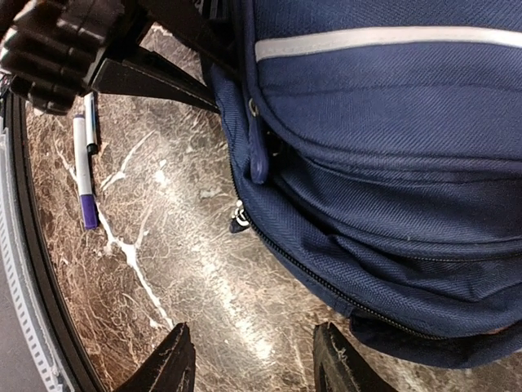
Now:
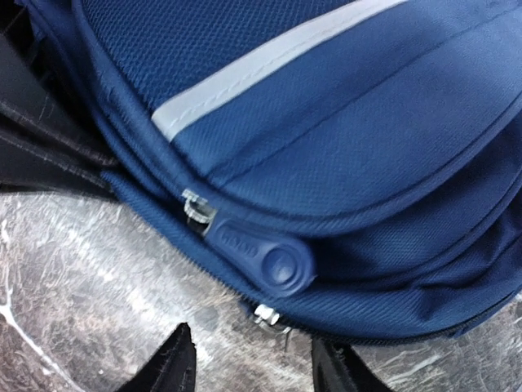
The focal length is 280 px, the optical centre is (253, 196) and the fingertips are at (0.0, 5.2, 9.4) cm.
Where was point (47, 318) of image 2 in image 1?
[185, 271]
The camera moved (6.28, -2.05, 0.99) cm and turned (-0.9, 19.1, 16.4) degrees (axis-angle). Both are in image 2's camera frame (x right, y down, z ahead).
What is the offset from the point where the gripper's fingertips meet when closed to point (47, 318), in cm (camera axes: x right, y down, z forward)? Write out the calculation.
In image 1: (185, 271)
Lens distortion: too large to triangulate
Estimated depth ≈ 15.3 cm
Right of the camera ≈ -15.1 cm
Down from the camera ≈ 9.0 cm
From the fingertips = (right, down, depth) - fingertips = (-15.1, 9.0, 15.3) - (0.0, 5.2, 9.4) = (-15.1, 3.8, 5.9) cm
Between the fingers? no
